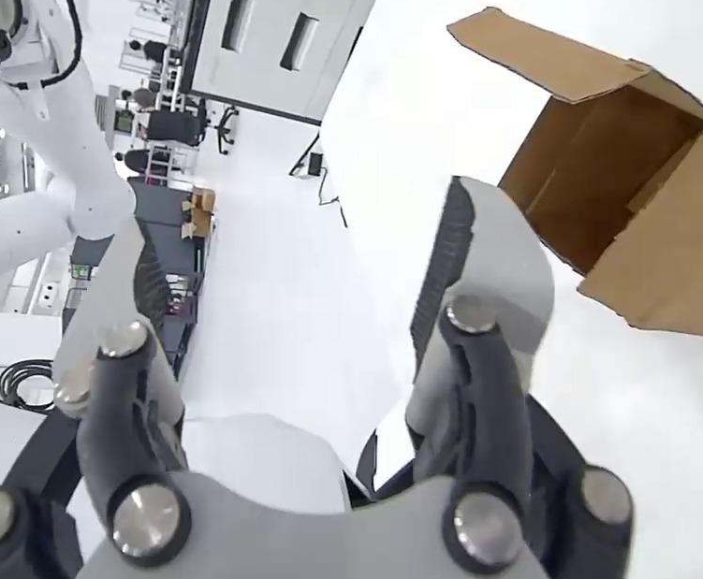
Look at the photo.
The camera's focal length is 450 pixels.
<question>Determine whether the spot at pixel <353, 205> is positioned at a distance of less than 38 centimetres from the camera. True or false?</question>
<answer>False</answer>
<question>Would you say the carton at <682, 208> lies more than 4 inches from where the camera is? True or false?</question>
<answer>True</answer>
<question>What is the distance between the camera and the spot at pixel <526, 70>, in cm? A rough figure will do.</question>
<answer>12 centimetres</answer>
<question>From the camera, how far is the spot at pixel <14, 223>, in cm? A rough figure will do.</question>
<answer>51 centimetres</answer>
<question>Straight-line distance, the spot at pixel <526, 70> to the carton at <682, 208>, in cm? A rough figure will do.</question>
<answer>8 centimetres</answer>
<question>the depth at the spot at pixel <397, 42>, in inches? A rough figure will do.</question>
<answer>20 inches</answer>
